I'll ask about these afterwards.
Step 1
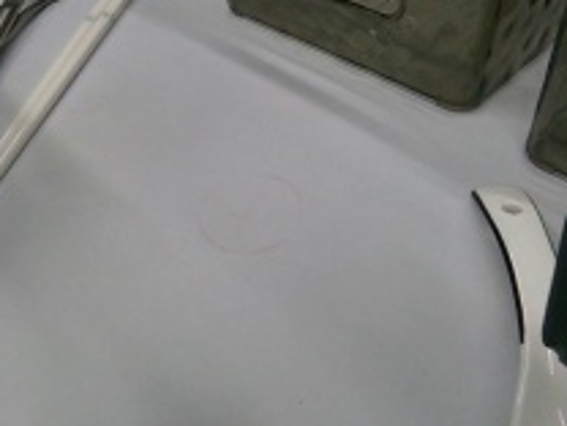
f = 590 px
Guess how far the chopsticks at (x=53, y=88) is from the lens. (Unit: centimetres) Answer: approximately 28.7 cm
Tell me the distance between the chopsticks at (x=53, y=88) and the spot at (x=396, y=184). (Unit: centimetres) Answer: approximately 17.7 cm
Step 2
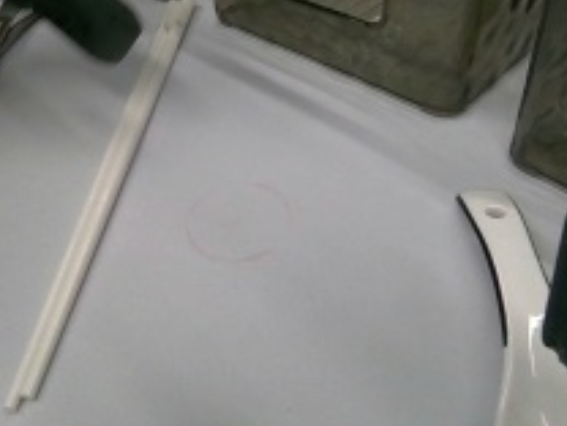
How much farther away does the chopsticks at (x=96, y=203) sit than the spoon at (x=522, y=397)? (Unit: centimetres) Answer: approximately 6.5 cm
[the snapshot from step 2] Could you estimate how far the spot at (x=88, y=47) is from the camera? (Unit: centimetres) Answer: approximately 23.4 cm
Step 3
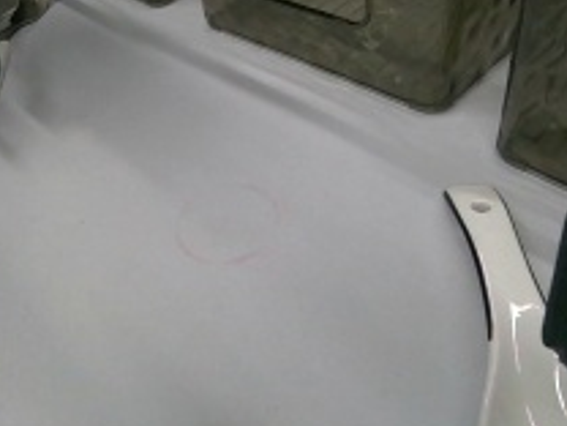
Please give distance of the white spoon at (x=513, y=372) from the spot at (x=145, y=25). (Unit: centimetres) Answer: approximately 26.6 cm
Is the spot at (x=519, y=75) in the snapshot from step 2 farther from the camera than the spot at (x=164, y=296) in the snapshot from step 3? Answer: yes
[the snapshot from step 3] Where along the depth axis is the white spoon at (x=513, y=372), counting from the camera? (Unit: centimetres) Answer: approximately 17.5 cm
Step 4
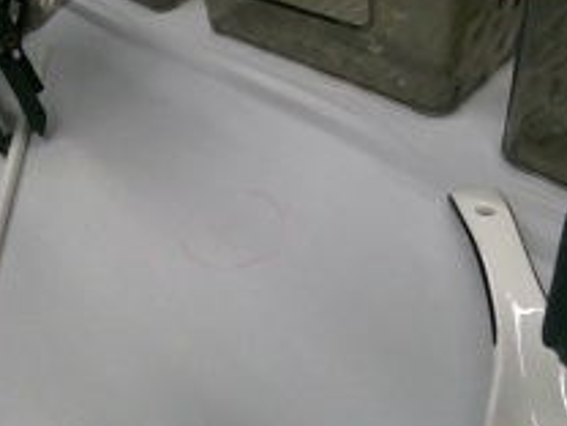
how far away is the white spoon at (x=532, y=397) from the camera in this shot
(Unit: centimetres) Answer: approximately 17.0 cm
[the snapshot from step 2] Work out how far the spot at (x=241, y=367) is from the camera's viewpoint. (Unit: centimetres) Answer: approximately 18.3 cm
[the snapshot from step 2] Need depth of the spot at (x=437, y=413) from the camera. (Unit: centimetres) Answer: approximately 17.1 cm
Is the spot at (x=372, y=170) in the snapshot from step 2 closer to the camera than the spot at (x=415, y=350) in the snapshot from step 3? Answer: no
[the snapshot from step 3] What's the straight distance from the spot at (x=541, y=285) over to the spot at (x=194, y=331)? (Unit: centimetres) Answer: approximately 10.9 cm
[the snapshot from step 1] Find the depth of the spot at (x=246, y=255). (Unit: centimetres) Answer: approximately 20.9 cm
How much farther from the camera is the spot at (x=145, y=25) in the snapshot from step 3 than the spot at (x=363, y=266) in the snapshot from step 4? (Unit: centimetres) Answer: 13.1 cm
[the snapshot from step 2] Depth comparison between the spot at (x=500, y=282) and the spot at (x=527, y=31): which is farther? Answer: the spot at (x=527, y=31)
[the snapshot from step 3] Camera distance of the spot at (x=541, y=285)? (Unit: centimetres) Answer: approximately 19.5 cm
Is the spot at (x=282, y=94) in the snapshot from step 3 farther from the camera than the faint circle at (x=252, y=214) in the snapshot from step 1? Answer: yes
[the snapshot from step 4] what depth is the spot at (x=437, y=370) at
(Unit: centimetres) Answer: approximately 17.9 cm
